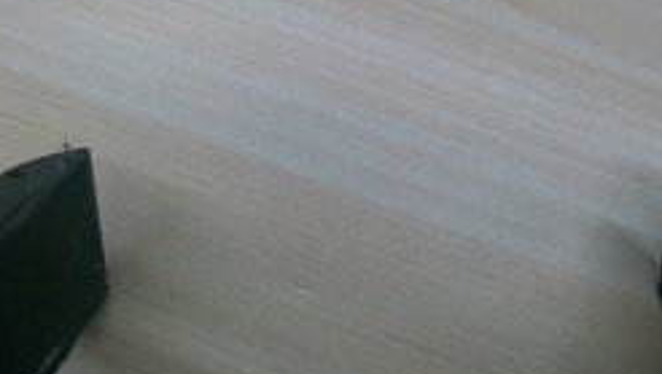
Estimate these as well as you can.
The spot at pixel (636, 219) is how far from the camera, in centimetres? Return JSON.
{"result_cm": 10.3}

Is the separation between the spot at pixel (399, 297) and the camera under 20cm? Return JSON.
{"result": true}

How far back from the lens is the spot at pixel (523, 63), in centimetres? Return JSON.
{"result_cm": 11.5}

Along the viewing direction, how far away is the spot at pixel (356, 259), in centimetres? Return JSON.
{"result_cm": 10.1}

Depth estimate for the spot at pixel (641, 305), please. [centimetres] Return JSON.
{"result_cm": 9.8}

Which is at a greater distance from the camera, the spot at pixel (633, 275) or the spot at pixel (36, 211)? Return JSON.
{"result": "spot at pixel (633, 275)"}

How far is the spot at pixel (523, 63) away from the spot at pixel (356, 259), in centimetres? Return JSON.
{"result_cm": 5.2}

